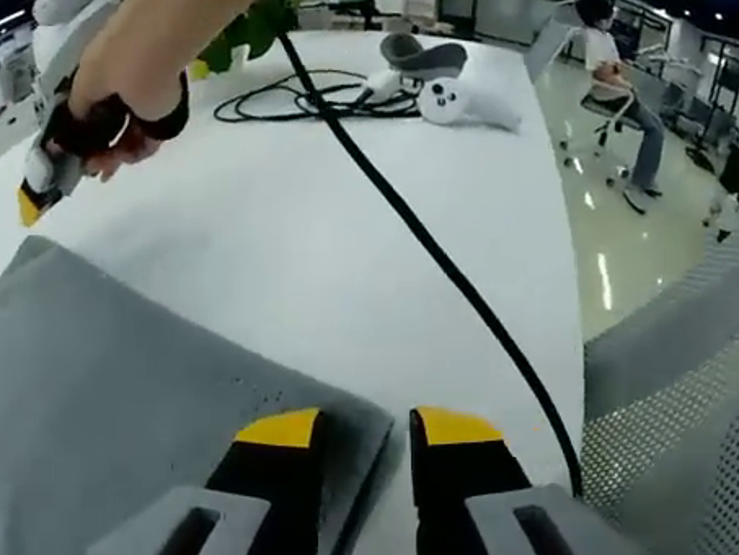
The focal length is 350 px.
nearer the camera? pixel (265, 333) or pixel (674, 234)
pixel (265, 333)

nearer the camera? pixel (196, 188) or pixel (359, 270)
pixel (359, 270)

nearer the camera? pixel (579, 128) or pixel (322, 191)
pixel (322, 191)

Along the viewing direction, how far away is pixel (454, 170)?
12.4 inches

